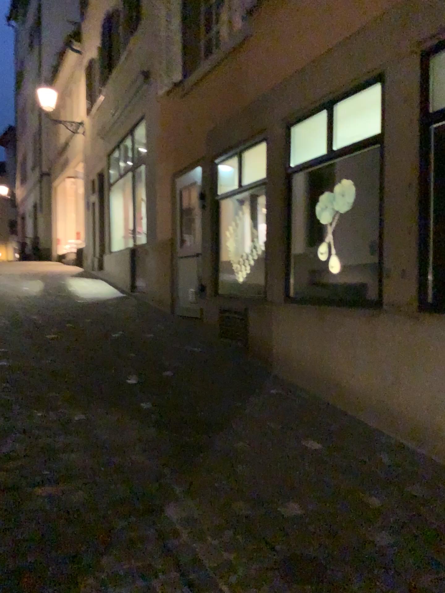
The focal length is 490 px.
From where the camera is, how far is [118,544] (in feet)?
6.50

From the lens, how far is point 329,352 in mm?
3727

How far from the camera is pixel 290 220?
445 centimetres

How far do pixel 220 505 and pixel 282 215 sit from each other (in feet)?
9.10

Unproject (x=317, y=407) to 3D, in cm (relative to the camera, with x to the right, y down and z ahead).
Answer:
(71, 87, 360)

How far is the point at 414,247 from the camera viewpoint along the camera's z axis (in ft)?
9.90

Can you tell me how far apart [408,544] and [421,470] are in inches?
27.2

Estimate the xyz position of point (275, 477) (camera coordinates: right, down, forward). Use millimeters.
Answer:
(288, 993, 2594)

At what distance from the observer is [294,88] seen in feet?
13.7

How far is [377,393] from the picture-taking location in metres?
3.25

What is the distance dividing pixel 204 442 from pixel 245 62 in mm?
3664

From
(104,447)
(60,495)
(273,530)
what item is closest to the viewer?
(273,530)

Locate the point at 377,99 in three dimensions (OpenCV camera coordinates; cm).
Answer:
(108, -131, 337)

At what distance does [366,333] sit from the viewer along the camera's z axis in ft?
11.0

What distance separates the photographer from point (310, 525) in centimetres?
218

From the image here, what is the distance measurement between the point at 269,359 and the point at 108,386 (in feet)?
4.92

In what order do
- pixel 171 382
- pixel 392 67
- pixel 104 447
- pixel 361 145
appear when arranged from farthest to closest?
pixel 171 382
pixel 361 145
pixel 392 67
pixel 104 447

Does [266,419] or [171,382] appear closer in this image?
[266,419]

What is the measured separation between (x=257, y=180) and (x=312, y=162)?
2.84 feet

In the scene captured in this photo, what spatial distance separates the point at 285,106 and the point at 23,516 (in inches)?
144

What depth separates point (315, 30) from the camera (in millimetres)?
3916

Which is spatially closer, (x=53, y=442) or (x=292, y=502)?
(x=292, y=502)

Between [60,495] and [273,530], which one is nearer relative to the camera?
[273,530]
